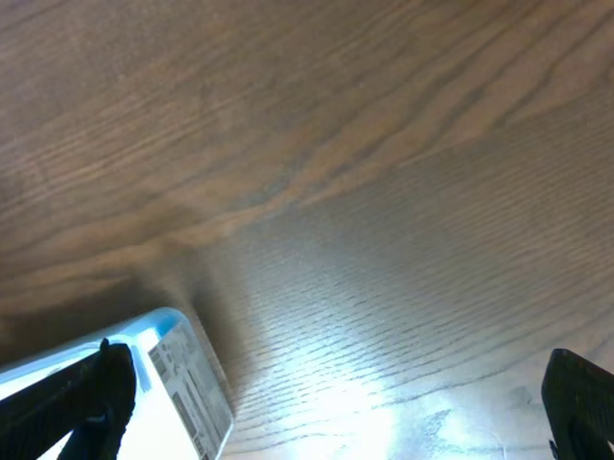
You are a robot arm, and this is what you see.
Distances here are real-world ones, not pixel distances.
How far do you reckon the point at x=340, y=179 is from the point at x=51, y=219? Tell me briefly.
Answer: roughly 22.5 cm
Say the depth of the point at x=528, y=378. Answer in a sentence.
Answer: Its depth is about 29.0 cm.
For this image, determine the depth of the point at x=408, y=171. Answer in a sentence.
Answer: Its depth is about 28.0 cm.
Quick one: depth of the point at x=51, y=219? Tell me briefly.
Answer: Close to 33.1 cm.
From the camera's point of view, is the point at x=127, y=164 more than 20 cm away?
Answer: yes
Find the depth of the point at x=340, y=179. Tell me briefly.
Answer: Approximately 28.9 cm.
